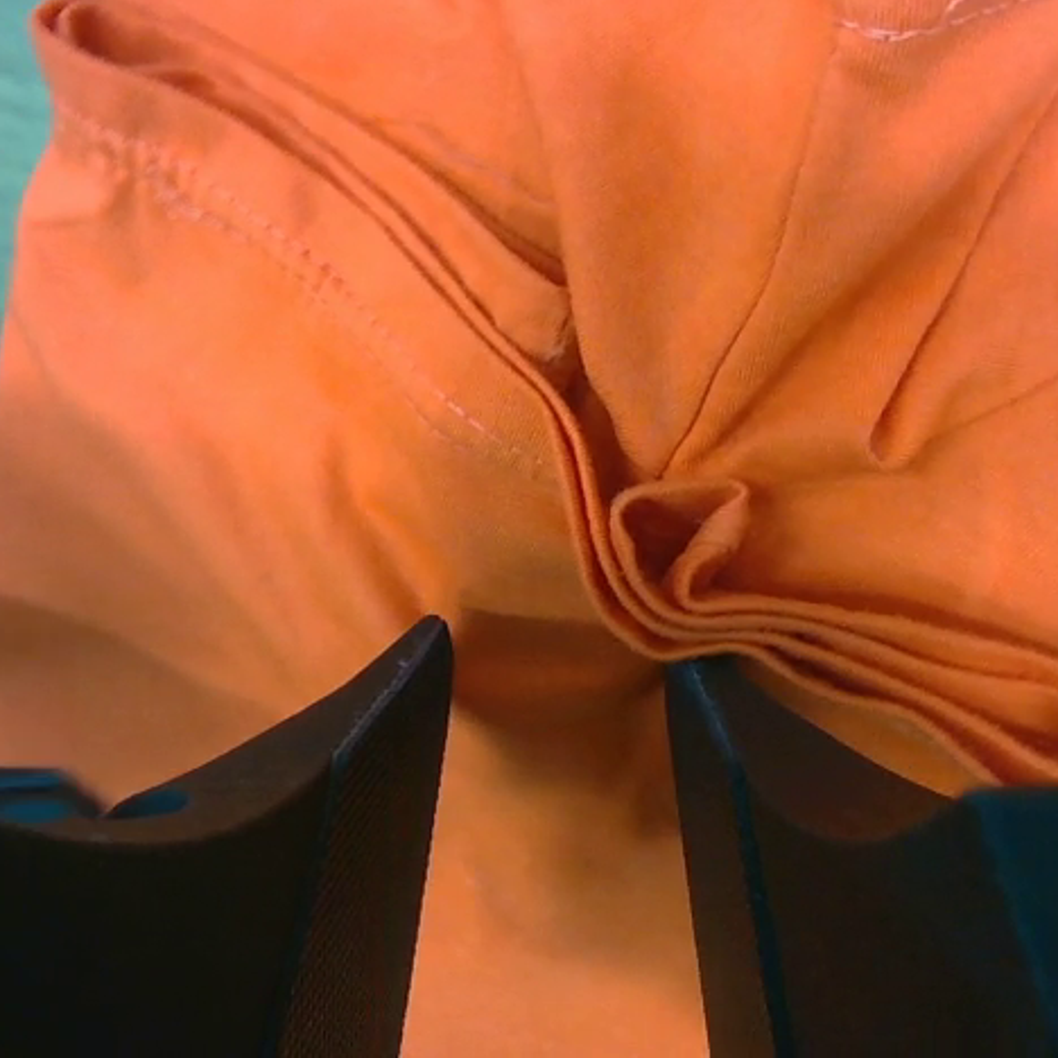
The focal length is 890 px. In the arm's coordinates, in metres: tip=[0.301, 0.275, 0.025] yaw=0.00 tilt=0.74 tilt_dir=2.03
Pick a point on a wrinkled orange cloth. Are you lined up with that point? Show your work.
Wrinkled orange cloth: pixel (833, 328)
Where the gripper would land, going straight down: (554, 636)
Offset right in the picture: about 0.043 m
Offset up in the picture: about 0.050 m
Picture right, in the arm's axes = (cos(yaw), sin(yaw)) = (cos(0.00), sin(0.00)) = (1.000, 0.000)
Picture up, in the arm's axes = (-sin(yaw), cos(yaw)) = (0.000, 1.000)
Move = offset right * picture right + offset up * picture up = 0.043 * (1.000, 0.000) + 0.050 * (0.000, 1.000) = (0.043, 0.050) m
New position = tip + move = (0.301, 0.275) + (0.043, 0.050) = (0.344, 0.325) m
Length of the move = sqrt(0.043^2 + 0.050^2) = 0.066 m
Lined up (within 0.02 m)? 0.066 >= 0.02, so no
